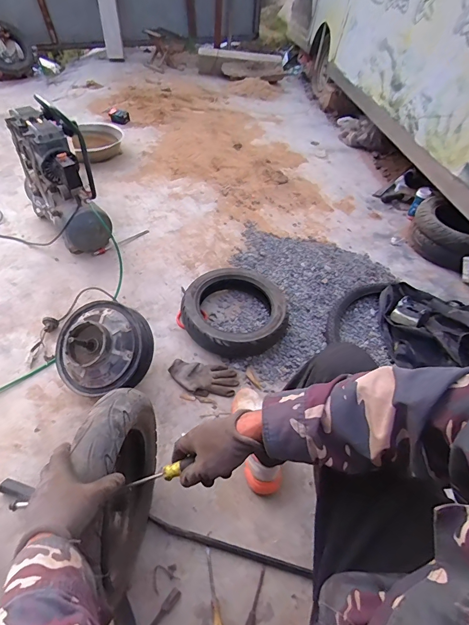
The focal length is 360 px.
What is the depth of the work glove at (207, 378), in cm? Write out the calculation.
Endpoints: (168, 372), (238, 381)
Physical span ≈ 21.8 cm
Span in pixels = √((238 - 168)² + (381 - 372)²) = 71 px
Distance = focal length × physical span / span in pixels = 360 × 21.8 / 71 = 110.5 cm
